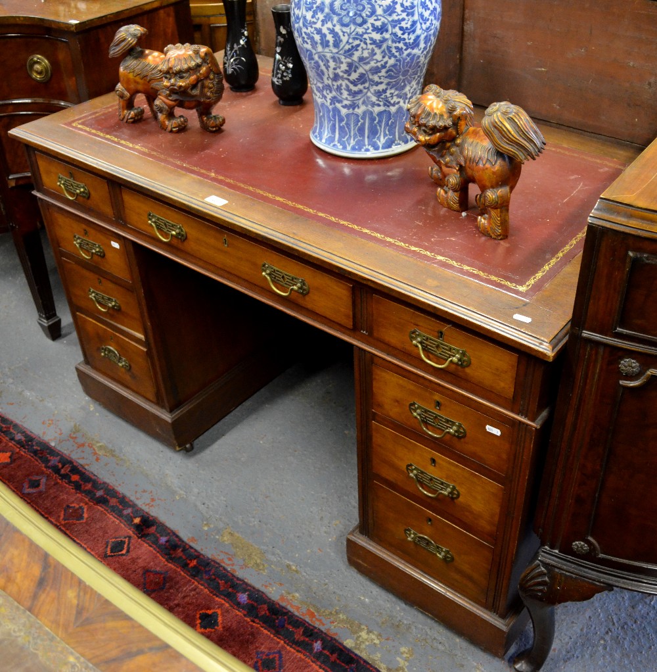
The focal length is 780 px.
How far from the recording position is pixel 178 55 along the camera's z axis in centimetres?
170

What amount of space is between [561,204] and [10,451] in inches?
65.5

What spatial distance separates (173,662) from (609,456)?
30.0 inches

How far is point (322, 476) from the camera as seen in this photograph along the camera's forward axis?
2.13 meters

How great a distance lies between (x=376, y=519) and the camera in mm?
1736

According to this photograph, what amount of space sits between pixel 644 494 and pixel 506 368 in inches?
11.7

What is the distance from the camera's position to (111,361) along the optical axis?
2227 mm

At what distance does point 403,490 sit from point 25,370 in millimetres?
1484

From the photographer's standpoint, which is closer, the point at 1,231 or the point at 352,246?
the point at 352,246

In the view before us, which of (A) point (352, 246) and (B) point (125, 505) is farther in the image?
(B) point (125, 505)

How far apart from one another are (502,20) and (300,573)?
4.45 feet

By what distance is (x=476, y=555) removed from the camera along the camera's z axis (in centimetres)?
156

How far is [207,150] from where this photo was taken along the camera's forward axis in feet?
5.69

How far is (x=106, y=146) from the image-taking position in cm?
177

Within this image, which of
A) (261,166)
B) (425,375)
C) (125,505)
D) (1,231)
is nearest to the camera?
(425,375)

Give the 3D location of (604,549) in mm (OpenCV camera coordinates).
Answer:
(474, 367, 1333)

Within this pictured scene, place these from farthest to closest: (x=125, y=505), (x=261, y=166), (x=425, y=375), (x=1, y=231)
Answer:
(x=1, y=231) > (x=125, y=505) > (x=261, y=166) > (x=425, y=375)

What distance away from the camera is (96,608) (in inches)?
32.5

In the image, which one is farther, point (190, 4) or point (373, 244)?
point (190, 4)

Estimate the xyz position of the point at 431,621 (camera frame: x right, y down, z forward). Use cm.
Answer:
(23, 65, 175)

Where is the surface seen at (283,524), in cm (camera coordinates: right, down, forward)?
(-12, 49, 200)

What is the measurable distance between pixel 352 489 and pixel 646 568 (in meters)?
0.90

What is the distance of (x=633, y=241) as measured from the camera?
1002 mm
